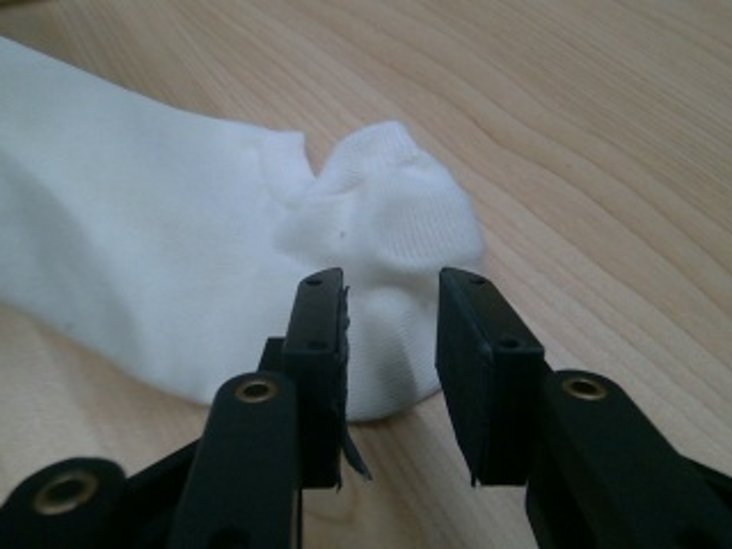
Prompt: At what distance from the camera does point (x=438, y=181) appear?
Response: about 109 mm

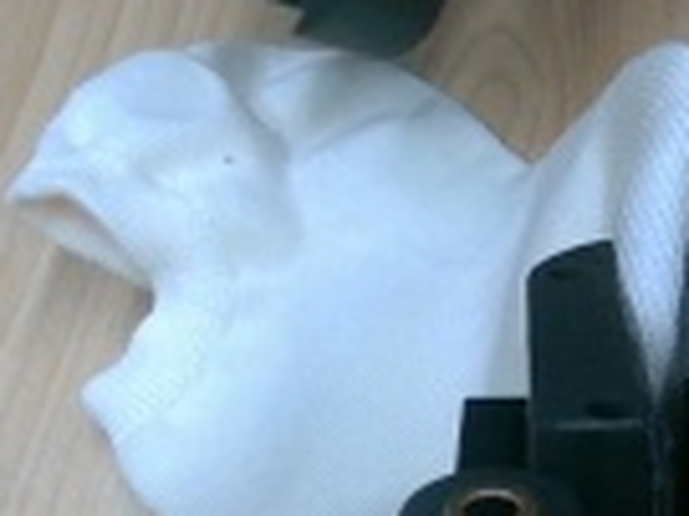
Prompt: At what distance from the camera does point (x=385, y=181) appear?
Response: about 196 mm

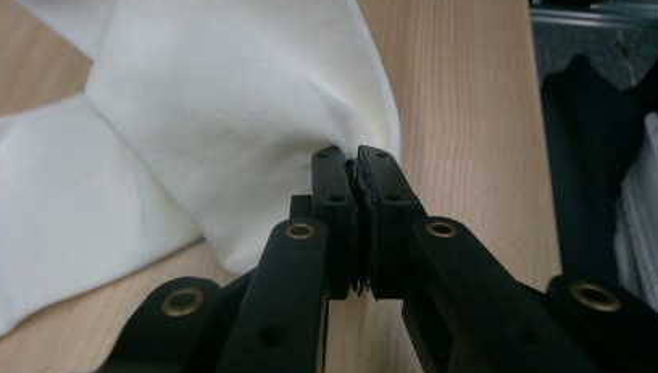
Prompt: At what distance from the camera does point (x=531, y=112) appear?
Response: about 137 mm

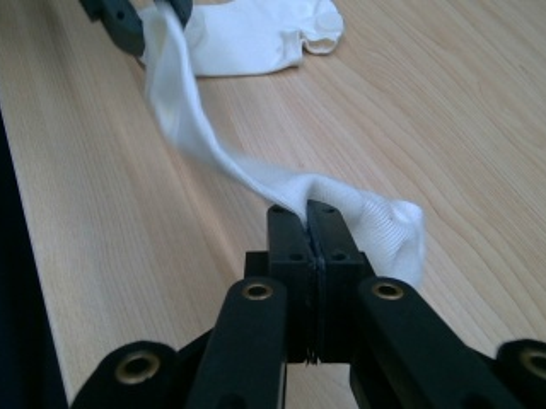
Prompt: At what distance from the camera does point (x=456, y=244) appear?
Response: about 232 mm

